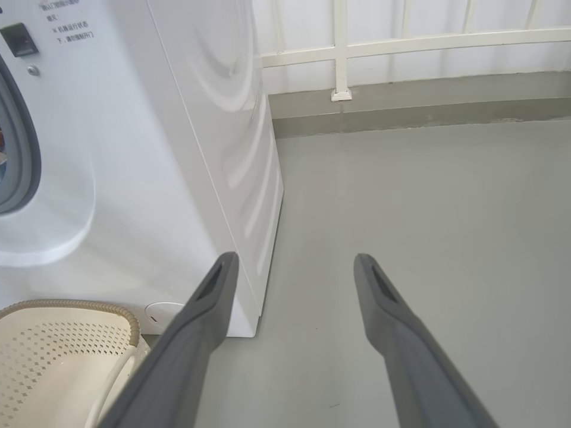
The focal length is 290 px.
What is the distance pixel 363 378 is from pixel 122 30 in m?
0.458

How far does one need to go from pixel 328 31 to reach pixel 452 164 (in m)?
0.522

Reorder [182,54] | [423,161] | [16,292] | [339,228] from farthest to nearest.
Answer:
[423,161] > [339,228] > [16,292] > [182,54]

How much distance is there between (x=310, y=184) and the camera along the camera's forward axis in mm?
756

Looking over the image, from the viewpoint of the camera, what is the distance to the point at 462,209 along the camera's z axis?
60.3 cm

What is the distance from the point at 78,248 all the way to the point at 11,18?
0.770 ft

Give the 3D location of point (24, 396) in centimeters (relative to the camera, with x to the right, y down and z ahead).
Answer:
(-41.7, 29.2, 44.1)

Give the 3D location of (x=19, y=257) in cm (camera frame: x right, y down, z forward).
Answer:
(-35.6, 5.9, 37.9)

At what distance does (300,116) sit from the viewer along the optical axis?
0.899 metres

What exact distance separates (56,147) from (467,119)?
38.60 inches

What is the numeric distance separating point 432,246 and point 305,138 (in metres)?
0.549

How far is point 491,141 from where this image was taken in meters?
0.772

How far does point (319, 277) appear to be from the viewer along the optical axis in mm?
535

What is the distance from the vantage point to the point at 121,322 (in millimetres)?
405

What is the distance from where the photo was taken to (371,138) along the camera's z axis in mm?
875

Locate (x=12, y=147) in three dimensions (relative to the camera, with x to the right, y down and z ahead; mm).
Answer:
(-259, -64, 267)

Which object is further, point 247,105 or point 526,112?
point 526,112

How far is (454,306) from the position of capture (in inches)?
17.62

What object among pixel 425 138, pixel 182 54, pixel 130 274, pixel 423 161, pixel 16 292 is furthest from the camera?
pixel 425 138

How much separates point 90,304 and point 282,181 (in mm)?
459

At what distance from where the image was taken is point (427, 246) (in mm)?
544

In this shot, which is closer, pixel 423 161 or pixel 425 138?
pixel 423 161

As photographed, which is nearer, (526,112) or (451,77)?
(526,112)
